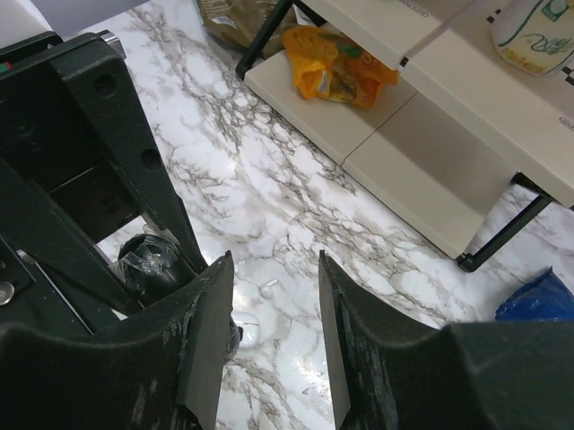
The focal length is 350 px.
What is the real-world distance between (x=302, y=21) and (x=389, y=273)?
0.530m

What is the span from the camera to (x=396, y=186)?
0.562m

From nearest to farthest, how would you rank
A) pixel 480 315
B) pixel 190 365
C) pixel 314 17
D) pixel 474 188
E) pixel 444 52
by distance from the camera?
1. pixel 190 365
2. pixel 444 52
3. pixel 480 315
4. pixel 474 188
5. pixel 314 17

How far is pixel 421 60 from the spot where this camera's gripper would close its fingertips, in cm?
34.1

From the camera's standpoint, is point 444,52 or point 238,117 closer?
point 444,52

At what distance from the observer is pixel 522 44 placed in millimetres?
397

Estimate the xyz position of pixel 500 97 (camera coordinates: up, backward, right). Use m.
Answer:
(0.134, -0.388, 0.236)

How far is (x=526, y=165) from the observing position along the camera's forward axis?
0.363 meters

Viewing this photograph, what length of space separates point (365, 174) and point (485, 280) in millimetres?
254

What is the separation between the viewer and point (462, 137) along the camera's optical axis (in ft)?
2.076

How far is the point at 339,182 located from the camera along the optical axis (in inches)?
22.86

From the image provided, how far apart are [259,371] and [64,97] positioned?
0.404 meters

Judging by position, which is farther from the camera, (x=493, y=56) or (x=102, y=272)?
(x=493, y=56)

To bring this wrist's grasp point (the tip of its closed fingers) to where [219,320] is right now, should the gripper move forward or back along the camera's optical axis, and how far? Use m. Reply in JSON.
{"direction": "back", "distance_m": 0.029}

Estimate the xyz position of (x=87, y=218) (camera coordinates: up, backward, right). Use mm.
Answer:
(-1, -157, -91)

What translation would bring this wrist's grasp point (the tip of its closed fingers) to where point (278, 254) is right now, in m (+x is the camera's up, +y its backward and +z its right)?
(-0.036, -0.364, -0.010)

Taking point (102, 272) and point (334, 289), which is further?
point (102, 272)

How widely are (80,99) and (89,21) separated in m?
0.681

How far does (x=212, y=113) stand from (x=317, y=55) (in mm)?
197

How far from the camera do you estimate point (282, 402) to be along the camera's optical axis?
437mm

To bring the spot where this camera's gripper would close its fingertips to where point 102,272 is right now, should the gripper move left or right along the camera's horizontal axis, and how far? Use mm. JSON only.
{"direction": "left", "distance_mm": 68}

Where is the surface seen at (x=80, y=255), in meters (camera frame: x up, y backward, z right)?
(-0.015, -0.135, -0.081)

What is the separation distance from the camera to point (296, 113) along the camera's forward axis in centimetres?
59.0

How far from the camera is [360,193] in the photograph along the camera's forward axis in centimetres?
57.8

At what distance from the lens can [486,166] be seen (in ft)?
2.012

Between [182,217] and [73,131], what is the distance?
5.3 centimetres

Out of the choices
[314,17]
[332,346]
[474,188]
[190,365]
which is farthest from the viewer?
[314,17]
